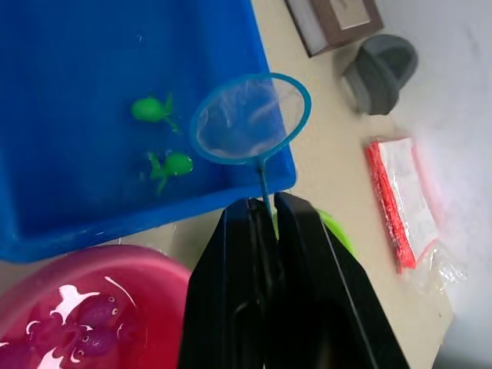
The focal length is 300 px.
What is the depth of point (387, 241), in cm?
45.4
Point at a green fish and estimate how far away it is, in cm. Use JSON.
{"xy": [178, 164], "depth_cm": 22.0}
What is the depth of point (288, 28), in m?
0.394
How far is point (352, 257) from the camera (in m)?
0.066
